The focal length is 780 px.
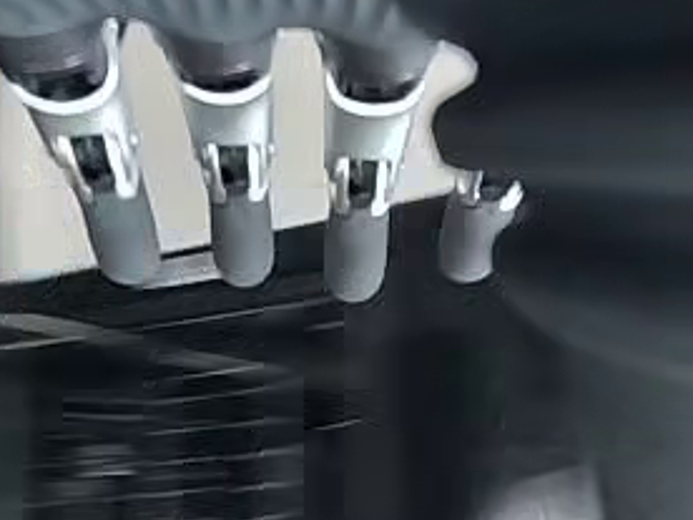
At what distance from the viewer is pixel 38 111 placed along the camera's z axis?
4.66 inches

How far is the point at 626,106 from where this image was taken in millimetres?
59

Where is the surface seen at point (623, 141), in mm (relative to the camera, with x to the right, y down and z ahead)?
(20, -8, 60)

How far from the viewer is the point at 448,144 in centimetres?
7.5

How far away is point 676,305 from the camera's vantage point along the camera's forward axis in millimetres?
81

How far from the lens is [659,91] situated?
5.7 centimetres

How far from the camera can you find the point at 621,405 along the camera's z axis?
0.10 metres

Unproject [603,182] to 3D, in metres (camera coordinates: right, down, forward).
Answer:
(0.021, -0.006, 0.066)

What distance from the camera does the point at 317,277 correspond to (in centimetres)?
39.1

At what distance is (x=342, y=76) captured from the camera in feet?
0.37

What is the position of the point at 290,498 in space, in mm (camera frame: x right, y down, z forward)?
(-31, 124, 390)

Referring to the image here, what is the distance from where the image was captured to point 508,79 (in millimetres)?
66
